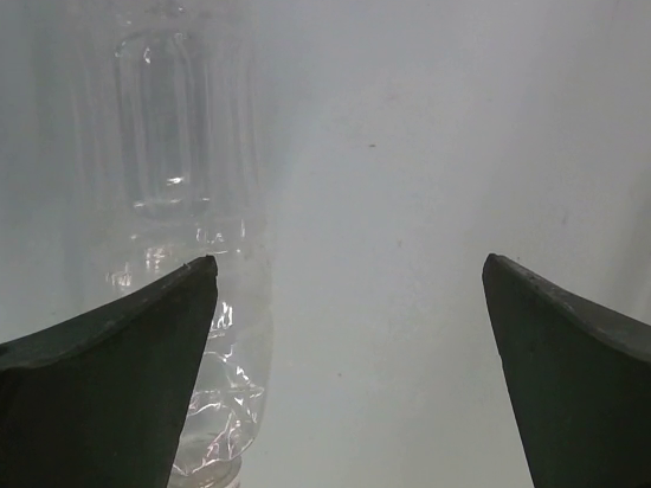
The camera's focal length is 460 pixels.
How far apart are the fingertips and the bottle at (161, 70)?
(A) 0.204 meters
(B) 0.112 meters
Answer: (B)
